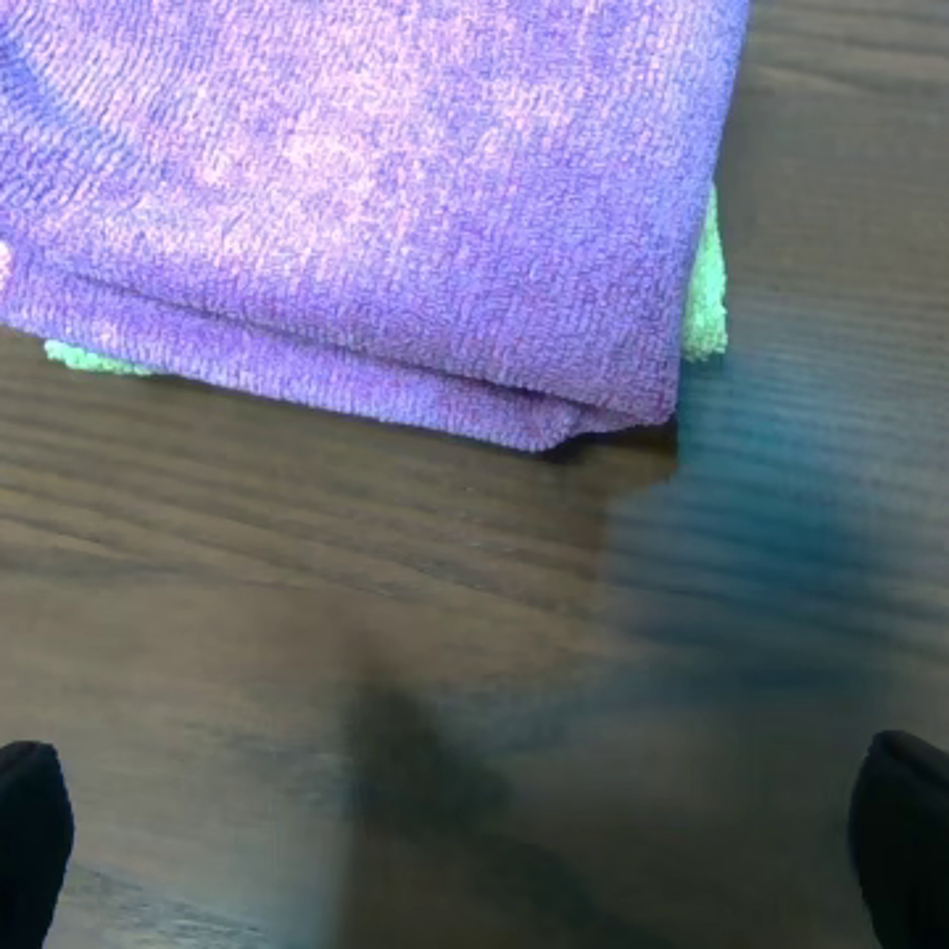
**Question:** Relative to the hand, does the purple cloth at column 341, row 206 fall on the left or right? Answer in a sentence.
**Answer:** Compared with the jaws, the purple cloth at column 341, row 206 is off to the left.

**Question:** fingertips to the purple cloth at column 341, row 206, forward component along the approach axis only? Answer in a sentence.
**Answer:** The approach depth from the fingertips to the purple cloth at column 341, row 206 is about 91mm.

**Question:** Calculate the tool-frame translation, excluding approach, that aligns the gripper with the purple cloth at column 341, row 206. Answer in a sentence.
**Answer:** To center the purple cloth at column 341, row 206 on the tool axis, the gripper moves 18mm to the left and 48mm up.

